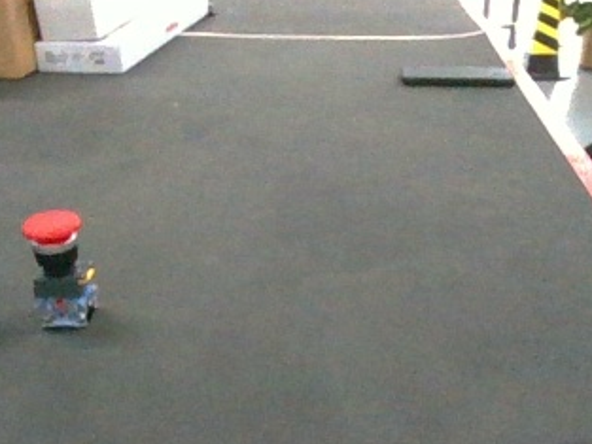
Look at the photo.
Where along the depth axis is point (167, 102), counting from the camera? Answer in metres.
About 1.094 m
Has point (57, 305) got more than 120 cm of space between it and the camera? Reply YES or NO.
NO
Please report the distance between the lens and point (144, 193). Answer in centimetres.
About 79.7 cm
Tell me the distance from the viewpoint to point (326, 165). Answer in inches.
About 33.9 in
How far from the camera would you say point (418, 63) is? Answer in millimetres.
About 1294 mm
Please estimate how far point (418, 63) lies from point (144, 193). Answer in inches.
About 25.9 in
